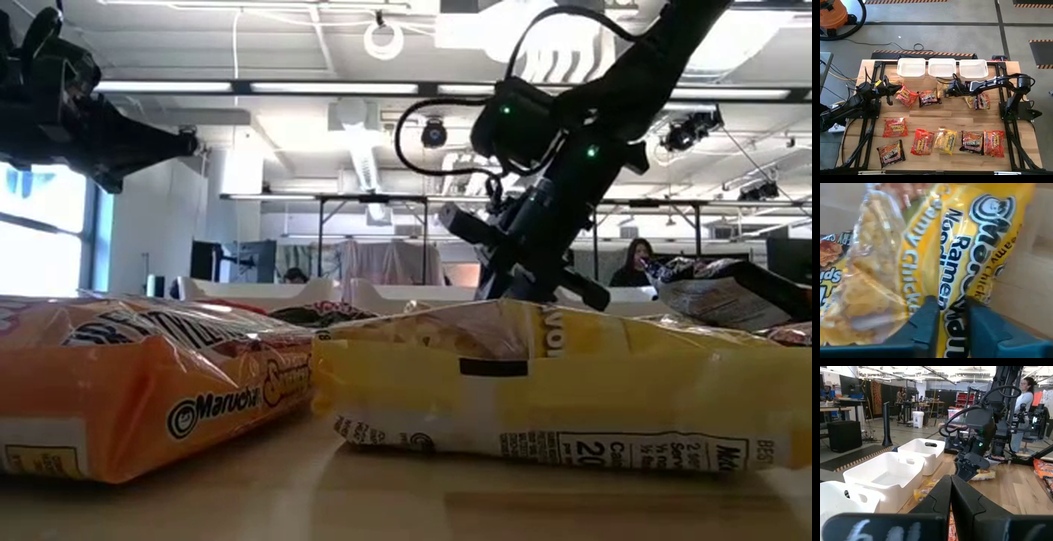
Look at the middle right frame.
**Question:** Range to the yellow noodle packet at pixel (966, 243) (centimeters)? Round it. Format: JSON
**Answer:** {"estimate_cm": 9}

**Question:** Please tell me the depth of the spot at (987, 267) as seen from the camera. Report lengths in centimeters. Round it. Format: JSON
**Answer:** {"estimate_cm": 9}

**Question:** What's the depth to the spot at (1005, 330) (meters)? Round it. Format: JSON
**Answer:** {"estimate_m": 0.07}

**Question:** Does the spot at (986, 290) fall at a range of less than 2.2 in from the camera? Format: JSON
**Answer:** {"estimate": false}

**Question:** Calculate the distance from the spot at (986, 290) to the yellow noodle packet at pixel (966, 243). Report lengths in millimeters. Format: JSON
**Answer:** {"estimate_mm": 26}

